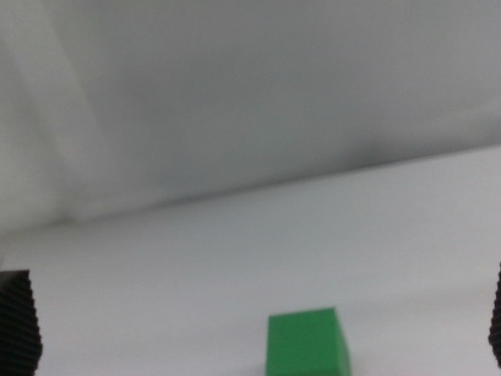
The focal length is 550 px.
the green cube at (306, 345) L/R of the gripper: right
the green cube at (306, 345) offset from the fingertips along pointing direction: 19.8 centimetres
